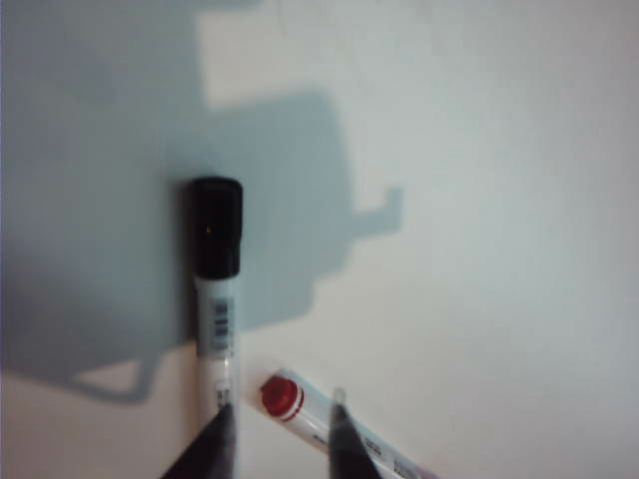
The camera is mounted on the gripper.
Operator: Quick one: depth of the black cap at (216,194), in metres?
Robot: 0.137 m
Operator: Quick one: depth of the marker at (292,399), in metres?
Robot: 0.177 m
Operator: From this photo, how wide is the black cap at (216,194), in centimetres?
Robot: 1.4 cm
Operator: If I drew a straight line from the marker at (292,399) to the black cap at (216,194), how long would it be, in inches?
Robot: 3.5 in
